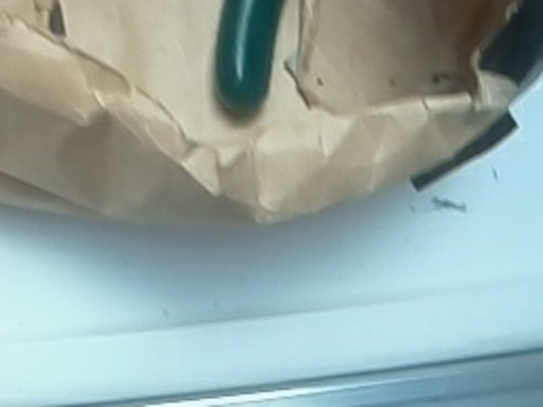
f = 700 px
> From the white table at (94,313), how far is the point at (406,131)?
0.145m
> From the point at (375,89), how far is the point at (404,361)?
0.111m
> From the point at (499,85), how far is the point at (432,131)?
0.020m
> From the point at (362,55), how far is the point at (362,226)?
0.070m
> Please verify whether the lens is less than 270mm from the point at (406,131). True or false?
true
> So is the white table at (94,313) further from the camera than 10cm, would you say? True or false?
true
